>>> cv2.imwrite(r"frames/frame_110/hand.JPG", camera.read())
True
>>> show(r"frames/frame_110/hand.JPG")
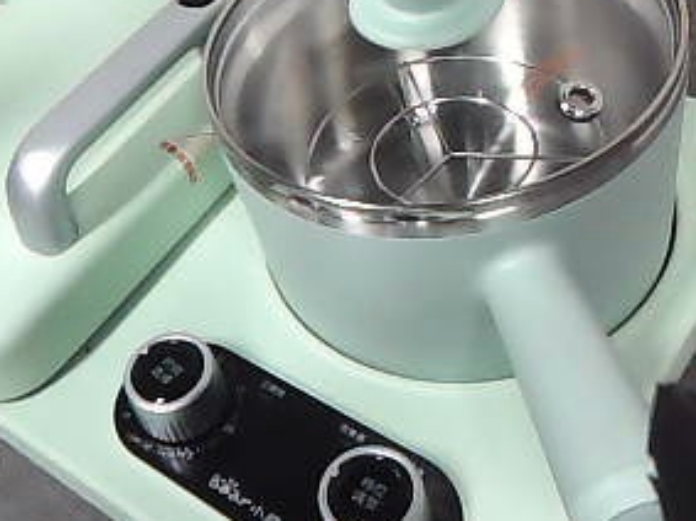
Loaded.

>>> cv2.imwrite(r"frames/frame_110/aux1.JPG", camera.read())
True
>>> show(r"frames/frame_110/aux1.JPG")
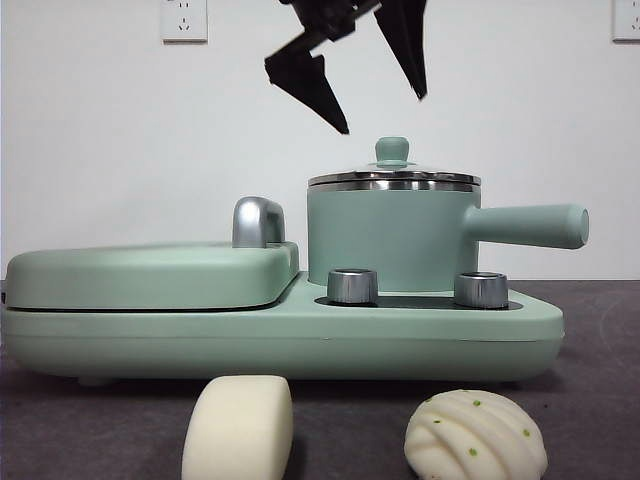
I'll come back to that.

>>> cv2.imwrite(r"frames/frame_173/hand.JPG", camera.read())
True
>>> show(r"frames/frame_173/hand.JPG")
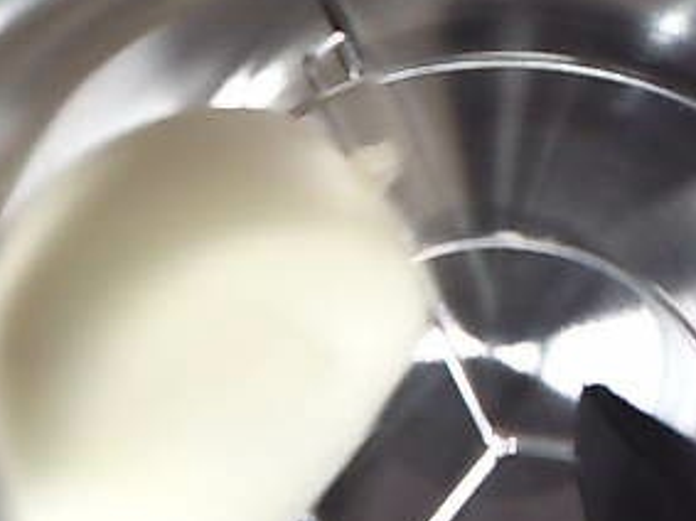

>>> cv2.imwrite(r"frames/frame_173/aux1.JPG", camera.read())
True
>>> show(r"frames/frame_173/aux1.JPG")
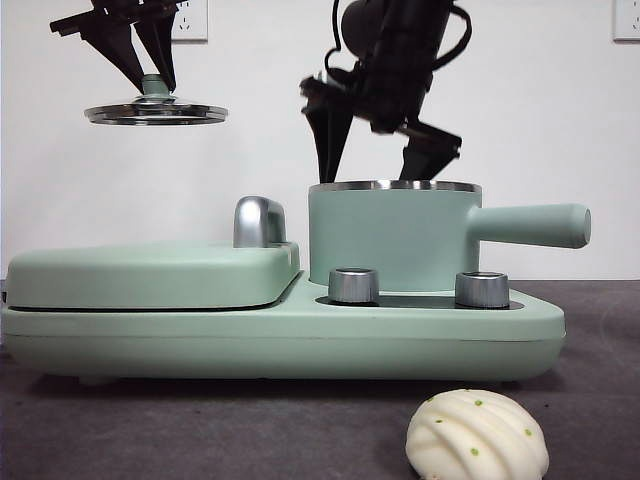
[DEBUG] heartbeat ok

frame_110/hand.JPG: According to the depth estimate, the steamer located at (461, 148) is 38 cm from the camera.
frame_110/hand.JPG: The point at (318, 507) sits 36 cm from the camera.
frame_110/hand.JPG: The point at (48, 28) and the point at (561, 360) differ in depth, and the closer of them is the point at (561, 360).
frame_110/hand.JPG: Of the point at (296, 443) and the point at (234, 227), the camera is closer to the point at (296, 443).
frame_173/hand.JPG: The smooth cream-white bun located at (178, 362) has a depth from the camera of 12 cm.
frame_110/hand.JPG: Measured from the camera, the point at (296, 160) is 38 cm away.
